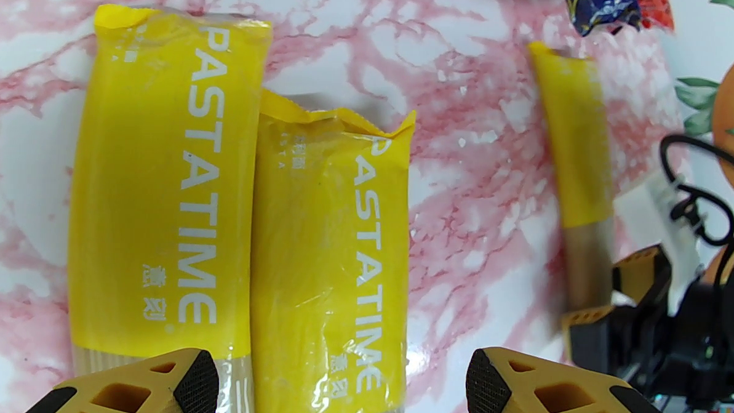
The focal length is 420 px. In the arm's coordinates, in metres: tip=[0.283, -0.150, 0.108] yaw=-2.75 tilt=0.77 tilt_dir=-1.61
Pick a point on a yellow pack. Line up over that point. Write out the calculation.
Yellow pack: pixel (330, 202)
Spot straight below the gripper: (244, 314)
Offset right in the image ≈ 0.036 m
Offset up in the image ≈ 0.048 m
Image right, in the arm's axes = (cos(yaw), sin(yaw)) = (cos(-2.75), sin(-2.75)) = (-0.924, -0.382)
Image up, in the arm's axes = (-sin(yaw), cos(yaw)) = (0.382, -0.924)
Move = offset right × image right + offset up × image up = 0.036 × (-0.924, -0.382) + 0.048 × (0.382, -0.924) = (-0.015, -0.058) m
Target = tip + move = (0.283, -0.150) + (-0.015, -0.058) = (0.268, -0.208) m
Length of the move = √((-0.015)² + (-0.058)²) = 0.060 m
Lined up before the move (within 0.02 m)? 0.060 ≥ 0.02, so no
